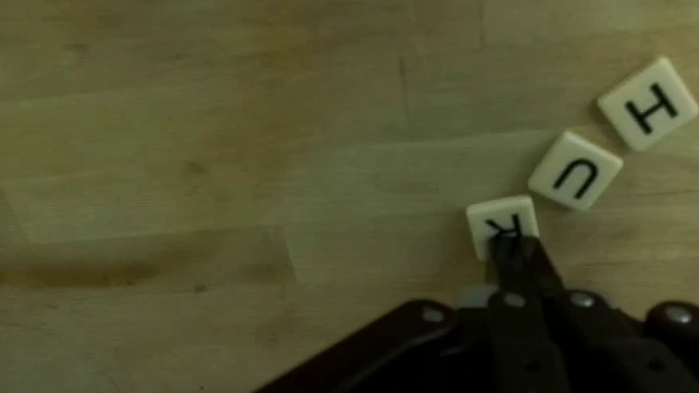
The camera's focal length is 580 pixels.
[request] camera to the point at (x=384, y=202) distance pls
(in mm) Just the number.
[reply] 170
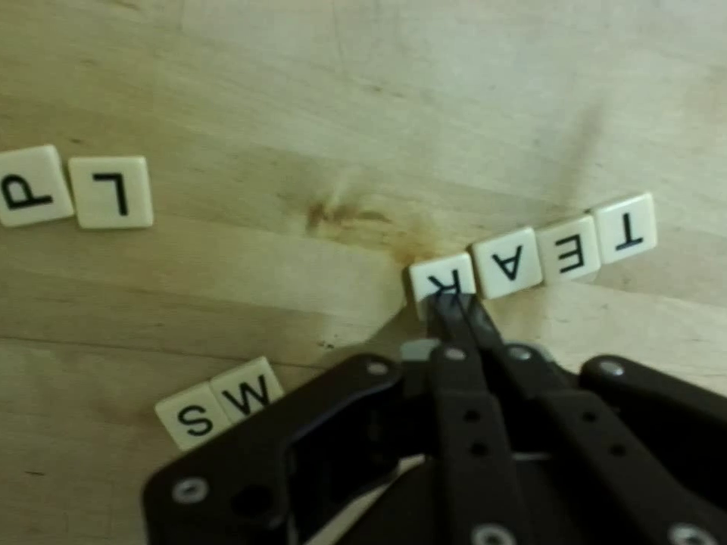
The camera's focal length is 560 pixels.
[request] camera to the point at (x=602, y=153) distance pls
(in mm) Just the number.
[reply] 166
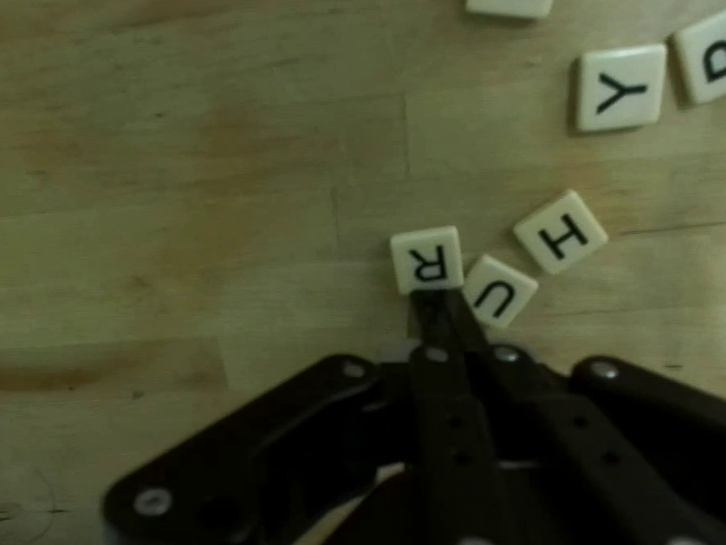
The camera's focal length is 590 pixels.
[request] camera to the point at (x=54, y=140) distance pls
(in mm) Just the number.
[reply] 158
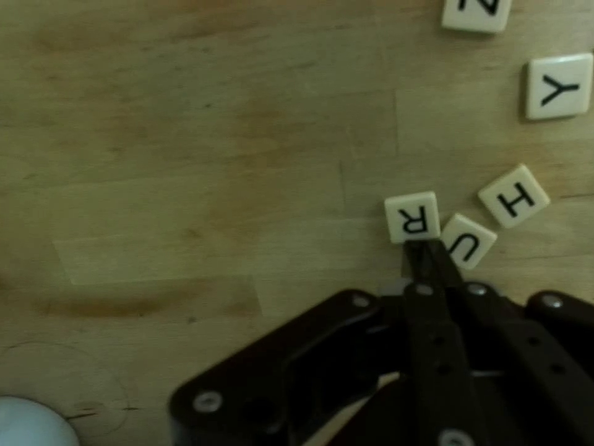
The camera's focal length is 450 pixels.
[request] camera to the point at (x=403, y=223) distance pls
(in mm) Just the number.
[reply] 170
